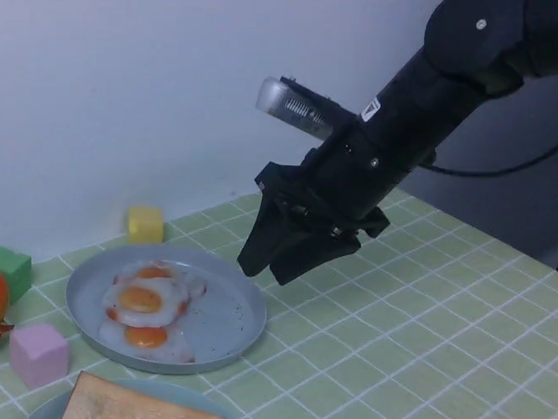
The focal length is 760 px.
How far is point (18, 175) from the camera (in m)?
0.688
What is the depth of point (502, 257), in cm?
96.3
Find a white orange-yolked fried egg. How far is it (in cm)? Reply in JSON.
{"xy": [156, 344], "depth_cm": 69.9}
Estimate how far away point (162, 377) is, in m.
0.671
